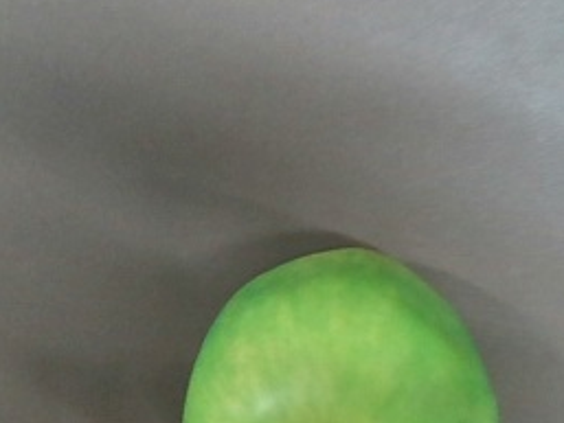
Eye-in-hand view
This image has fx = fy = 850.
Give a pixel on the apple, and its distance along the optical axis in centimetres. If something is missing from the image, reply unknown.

(341, 419), 18.2 cm

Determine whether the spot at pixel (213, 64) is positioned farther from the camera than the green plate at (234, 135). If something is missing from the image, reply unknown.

unknown

